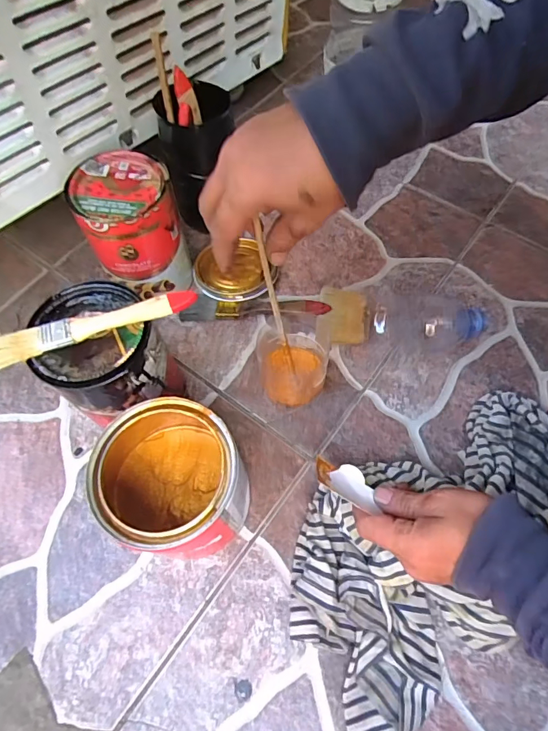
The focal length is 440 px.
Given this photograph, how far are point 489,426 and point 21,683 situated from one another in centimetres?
47.2

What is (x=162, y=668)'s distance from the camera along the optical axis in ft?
1.228

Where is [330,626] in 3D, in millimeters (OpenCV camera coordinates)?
(46, 213, 363)

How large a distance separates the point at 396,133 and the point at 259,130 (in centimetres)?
7.7

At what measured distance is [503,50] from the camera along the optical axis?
224 mm

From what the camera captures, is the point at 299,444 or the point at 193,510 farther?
the point at 299,444

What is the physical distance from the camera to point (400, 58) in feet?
0.735

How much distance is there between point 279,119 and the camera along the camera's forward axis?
9.85 inches

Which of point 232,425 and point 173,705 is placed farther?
point 232,425

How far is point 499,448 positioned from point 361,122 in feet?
1.003

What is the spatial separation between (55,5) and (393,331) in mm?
442

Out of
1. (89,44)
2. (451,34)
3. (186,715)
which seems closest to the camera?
(451,34)

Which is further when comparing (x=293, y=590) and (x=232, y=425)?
(x=232, y=425)

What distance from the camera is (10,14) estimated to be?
0.358 m

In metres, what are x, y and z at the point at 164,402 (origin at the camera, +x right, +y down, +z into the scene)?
(-0.085, 0.029, 0.344)

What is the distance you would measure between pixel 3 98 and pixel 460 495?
0.502 meters

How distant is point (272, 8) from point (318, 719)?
783 mm

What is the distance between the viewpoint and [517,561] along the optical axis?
0.271 meters

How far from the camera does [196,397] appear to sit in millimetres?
481

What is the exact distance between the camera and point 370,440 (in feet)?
1.491

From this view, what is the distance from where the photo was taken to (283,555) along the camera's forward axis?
40.8 centimetres

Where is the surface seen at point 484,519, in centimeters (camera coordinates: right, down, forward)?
(13.8, 10.1, 29.0)

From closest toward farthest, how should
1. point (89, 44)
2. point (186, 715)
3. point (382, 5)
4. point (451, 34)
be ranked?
1. point (451, 34)
2. point (186, 715)
3. point (89, 44)
4. point (382, 5)
